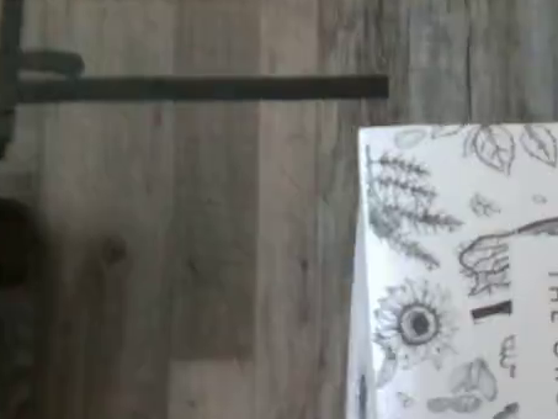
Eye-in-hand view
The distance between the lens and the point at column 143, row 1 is 59.4 cm.
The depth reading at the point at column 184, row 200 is 58.2 cm.
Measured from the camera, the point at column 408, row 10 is 58.1 cm away.
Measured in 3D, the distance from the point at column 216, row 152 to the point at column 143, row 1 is 13.2 cm.
